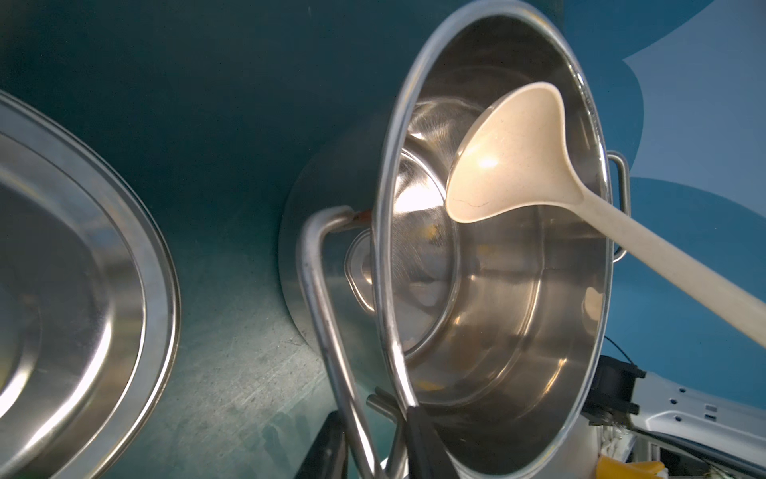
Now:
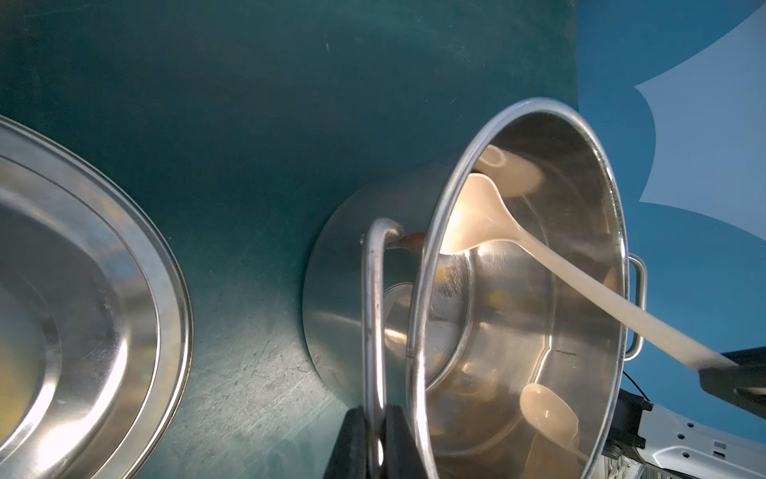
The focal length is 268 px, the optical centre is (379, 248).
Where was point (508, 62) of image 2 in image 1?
hidden
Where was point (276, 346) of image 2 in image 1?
[268, 319]
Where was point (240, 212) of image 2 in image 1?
[224, 181]
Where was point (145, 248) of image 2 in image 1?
[125, 215]
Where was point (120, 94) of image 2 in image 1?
[90, 54]
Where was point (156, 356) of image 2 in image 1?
[142, 328]
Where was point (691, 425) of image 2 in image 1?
[683, 390]
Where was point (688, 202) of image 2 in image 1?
[677, 173]
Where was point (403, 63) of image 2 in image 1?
[388, 32]
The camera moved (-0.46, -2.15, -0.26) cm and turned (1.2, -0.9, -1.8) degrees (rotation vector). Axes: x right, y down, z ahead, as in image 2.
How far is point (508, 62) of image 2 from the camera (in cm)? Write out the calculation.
In image 1: hidden, so can't triangulate
Estimated depth ~ 40.6 cm
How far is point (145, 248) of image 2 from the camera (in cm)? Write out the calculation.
In image 1: (125, 215)
Lens distortion: small
With the camera's turn undone = (125, 215) rotated by (-1.2, 0.9, 1.8) degrees = (135, 213)
Parallax in y = 213 - 248 = -35 px
Pixels from centre = 213 - 248 = -35 px
Depth = (focal length * move down - pixels from centre * move ahead) / parallax = (268 * (-2.15) - (-35) * (-0.26)) / (-35) = (-576.2 - 9.1) / (-35) = -585.3 / (-35) = 16.7 cm
